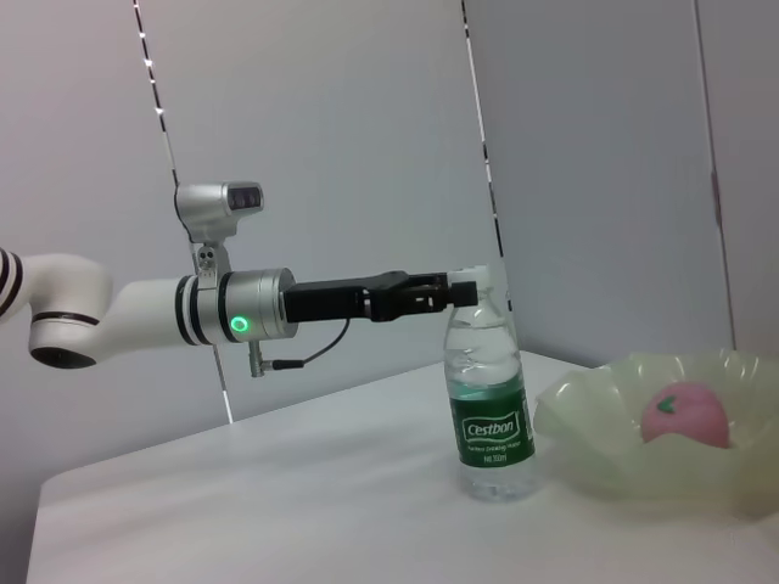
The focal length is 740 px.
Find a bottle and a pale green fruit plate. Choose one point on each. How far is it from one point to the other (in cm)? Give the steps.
Bottle: at (482, 365), depth ≈ 54.6 cm
Pale green fruit plate: at (590, 410), depth ≈ 63.6 cm
Gap in the image plane ≈ 11.3 cm
Depth gap = 63.6 - 54.6 = 9.0 cm
Total distance = √(gap in the image plane² + depth gap²) = √(11.3² + 9.0²) = 14.4 cm
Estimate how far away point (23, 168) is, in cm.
81.0
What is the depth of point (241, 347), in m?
0.919
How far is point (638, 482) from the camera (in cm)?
52.1
